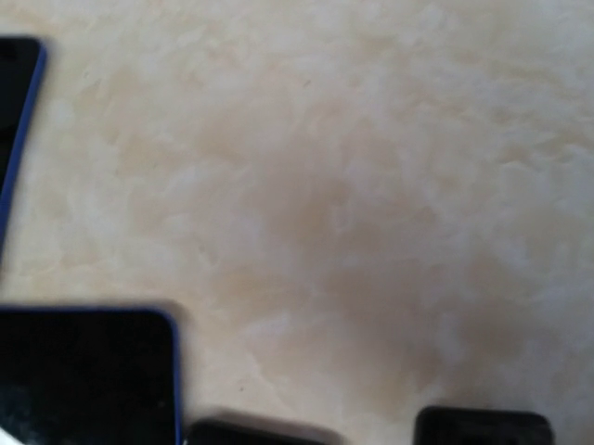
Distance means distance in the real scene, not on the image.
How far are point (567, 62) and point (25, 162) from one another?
12.66 inches

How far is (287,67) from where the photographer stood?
0.810 ft

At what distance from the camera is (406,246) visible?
230mm

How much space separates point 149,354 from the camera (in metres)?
0.201

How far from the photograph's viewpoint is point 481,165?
243mm

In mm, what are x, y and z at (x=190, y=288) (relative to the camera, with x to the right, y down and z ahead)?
(-47, 31, 217)

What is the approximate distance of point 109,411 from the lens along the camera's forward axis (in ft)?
0.636

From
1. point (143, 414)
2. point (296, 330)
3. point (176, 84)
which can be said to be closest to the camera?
point (143, 414)

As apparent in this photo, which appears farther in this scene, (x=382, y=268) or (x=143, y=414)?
(x=382, y=268)

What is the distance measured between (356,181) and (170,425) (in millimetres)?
145

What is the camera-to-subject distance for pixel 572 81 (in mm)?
262

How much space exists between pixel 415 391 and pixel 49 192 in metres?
0.204

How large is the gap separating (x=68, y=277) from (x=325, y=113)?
15.2 cm

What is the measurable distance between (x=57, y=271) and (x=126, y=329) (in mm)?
47

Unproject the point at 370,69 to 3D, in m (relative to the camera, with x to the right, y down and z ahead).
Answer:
(0.043, -0.084, 0.251)

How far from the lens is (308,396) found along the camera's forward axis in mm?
210

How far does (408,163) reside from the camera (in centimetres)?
24.0

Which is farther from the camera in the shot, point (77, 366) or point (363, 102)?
point (363, 102)

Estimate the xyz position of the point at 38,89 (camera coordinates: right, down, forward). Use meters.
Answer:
(-0.137, -0.072, 0.232)

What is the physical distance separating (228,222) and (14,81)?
13.9cm

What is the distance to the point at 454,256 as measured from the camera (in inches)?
9.08

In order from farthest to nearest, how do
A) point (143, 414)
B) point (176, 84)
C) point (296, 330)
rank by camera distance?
point (176, 84) > point (296, 330) > point (143, 414)

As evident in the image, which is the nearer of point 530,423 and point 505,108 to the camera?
point 530,423
